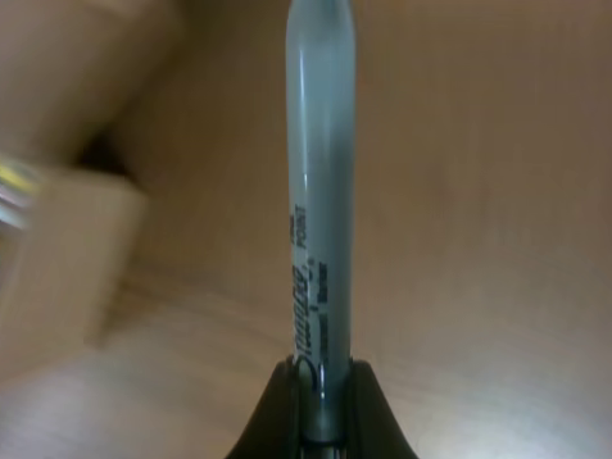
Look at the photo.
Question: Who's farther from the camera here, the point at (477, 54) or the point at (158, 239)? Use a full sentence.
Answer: From the camera's viewpoint, the farther of the point at (477, 54) and the point at (158, 239) is the point at (158, 239).

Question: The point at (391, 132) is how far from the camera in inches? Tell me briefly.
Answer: The point at (391, 132) is at a depth of 11.0 in.

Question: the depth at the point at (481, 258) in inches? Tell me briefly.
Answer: The depth of the point at (481, 258) is 10.6 in.

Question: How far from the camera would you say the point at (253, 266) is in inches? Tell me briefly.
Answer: The camera depth at the point at (253, 266) is 11.8 in.

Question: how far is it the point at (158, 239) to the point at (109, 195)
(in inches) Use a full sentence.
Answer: Measured point to point, the point at (158, 239) and the point at (109, 195) are 1.8 in apart.

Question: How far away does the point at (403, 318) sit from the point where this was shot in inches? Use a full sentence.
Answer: From where the picture was taken, the point at (403, 318) is about 11.0 in away.

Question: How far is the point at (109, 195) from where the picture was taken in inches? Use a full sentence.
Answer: The distance between the lens and the point at (109, 195) is 11.8 in.

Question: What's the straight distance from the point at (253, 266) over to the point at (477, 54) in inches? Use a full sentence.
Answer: In the real scene, the point at (253, 266) and the point at (477, 54) are separated by 8.2 in, point to point.

